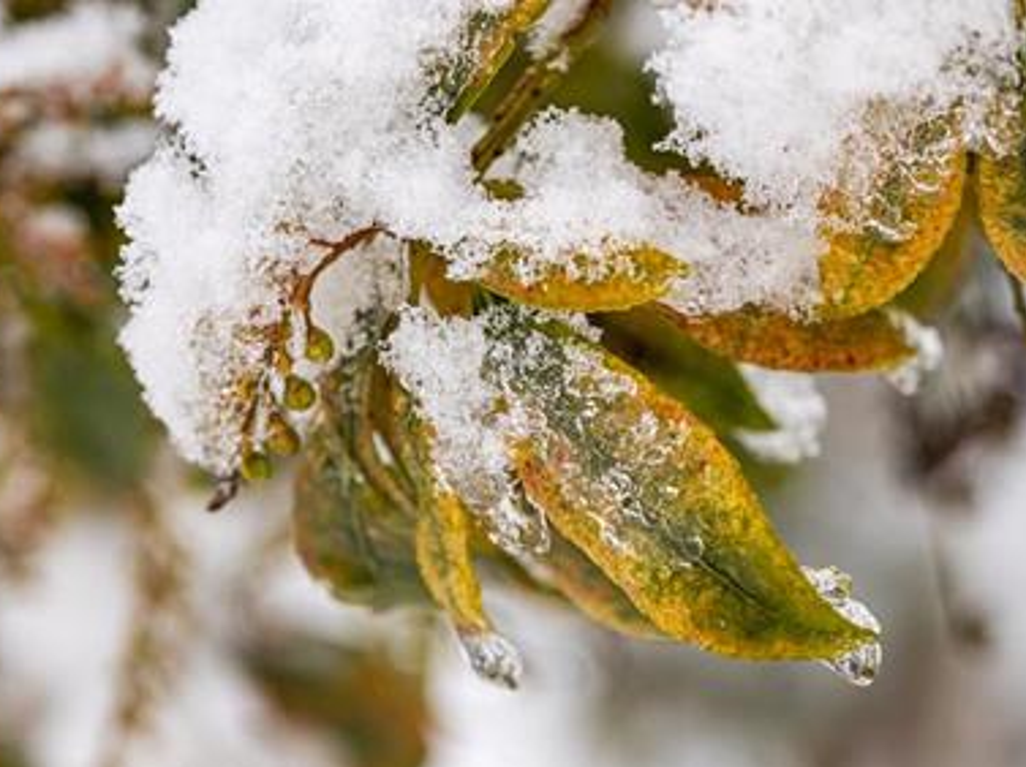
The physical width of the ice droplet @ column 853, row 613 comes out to 0.006 meters.
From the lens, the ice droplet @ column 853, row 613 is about 0.258 meters away.
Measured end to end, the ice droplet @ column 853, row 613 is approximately 0.012 meters.
